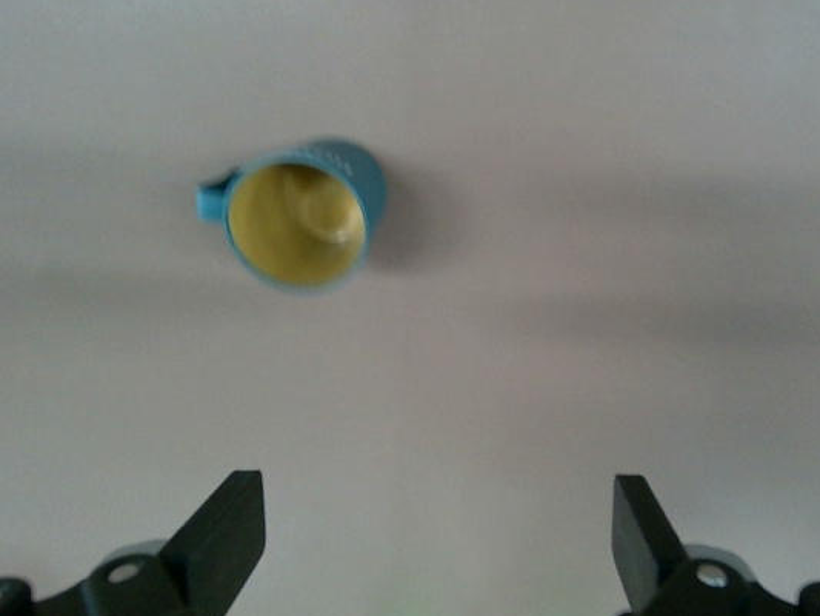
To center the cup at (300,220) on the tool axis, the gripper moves 12.0 cm left and 6.4 cm up.
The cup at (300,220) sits 31.3 cm from the gripper's fingertips.
